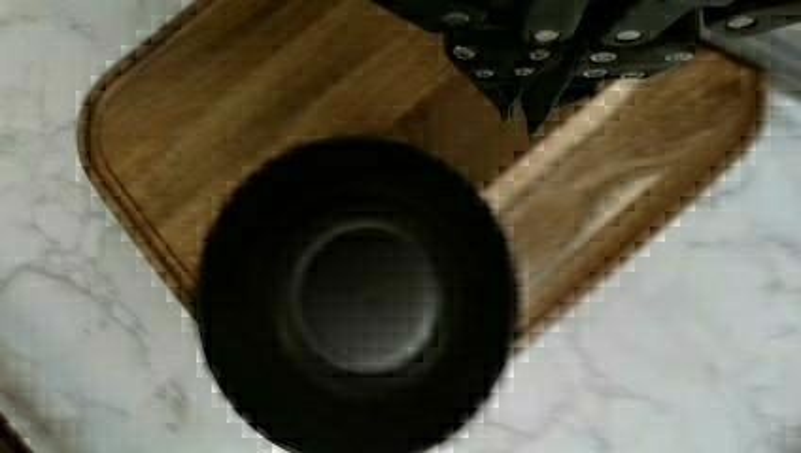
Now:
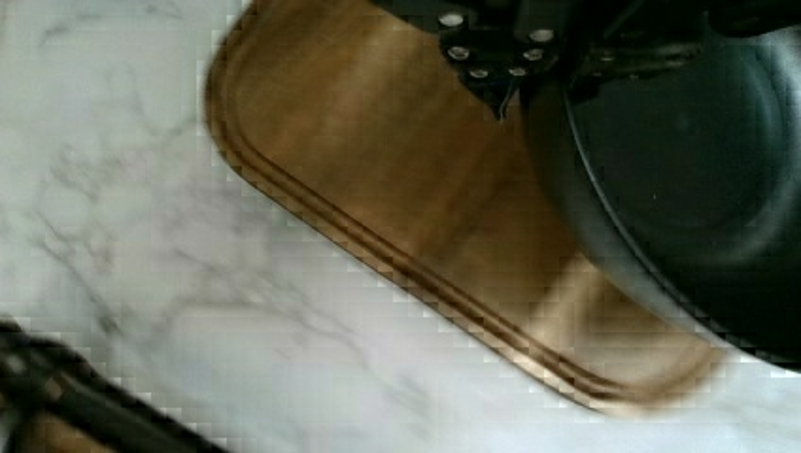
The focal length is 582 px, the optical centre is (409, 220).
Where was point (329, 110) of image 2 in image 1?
[173, 146]
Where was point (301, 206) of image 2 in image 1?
[126, 219]
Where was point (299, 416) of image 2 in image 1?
[83, 382]
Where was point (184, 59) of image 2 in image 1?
[85, 72]
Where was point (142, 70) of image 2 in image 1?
[52, 72]
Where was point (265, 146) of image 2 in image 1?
[115, 161]
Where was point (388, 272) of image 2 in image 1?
[177, 291]
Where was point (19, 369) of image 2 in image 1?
out of view
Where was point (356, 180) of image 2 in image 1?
[176, 208]
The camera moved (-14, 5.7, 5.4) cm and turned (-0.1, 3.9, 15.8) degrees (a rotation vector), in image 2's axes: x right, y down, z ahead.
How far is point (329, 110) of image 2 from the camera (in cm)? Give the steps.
In image 1: (173, 146)
Lens distortion: small
With the camera's turn undone = (173, 146) rotated by (0.1, -3.9, -15.8) degrees = (114, 217)
Disparity in x = 114 - 329 = -215 px
Pixels from centre = 114 - 409 = -295 px
Depth = (focal length · move right - pixels from centre · move ahead) / disparity = (582 · (-14) - (-295) · 5.4) / (-215) = (-8148 - (-1593)) / (-215) = -6555 / (-215) = 30.5 cm
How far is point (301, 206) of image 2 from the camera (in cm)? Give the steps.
In image 1: (126, 219)
Lens distortion: small
With the camera's turn undone = (126, 219) rotated by (0.1, -3.9, -15.8) degrees = (87, 303)
Disparity in x = 87 - 301 = -214 px
Pixels from centre = 87 - 409 = -322 px
Depth = (focal length · move right - pixels from centre · move ahead) / disparity = (582 · (-14) - (-322) · 5.4) / (-214) = (-8148 - (-1738.8)) / (-214) = -6409.2 / (-214) = 29.9 cm
